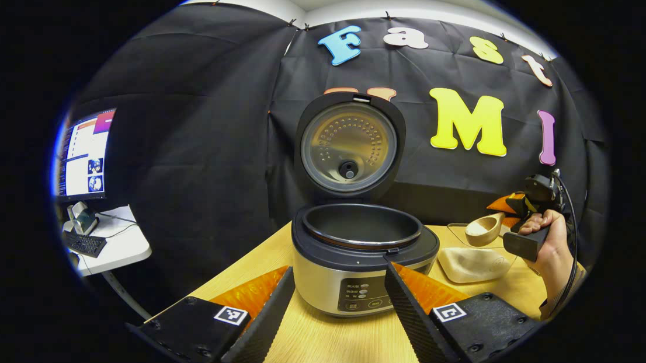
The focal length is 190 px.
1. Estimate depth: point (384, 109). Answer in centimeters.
29.2
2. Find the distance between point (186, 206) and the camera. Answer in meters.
0.567
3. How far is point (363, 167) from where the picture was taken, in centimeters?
35.5
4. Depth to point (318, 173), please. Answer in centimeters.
34.3
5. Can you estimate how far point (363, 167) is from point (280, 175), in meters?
0.543
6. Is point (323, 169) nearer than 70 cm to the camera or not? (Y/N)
Y.
